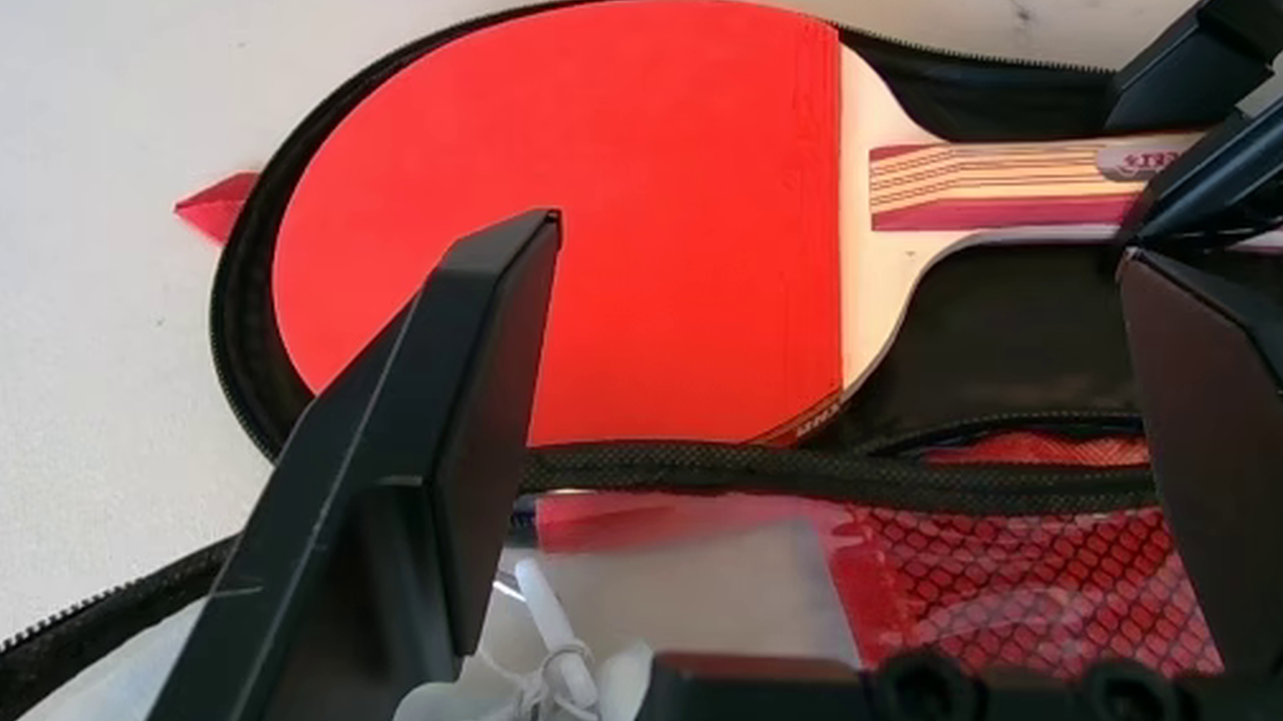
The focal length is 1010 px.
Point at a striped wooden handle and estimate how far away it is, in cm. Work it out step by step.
Location: (928, 186)
Endpoints: (869, 190), (1143, 180)
Span in pixels = √((1143 - 869)² + (190 - 180)²) = 274 px
Physical span ≈ 6.6 cm
Depth = focal length · physical span / span in pixels = 1010 · 6.6 / 274 = 24.3 cm
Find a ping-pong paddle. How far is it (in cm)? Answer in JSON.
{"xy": [743, 184], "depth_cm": 25.6}
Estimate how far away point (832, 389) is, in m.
0.221
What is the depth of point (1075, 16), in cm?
31.0
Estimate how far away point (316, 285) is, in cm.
23.8
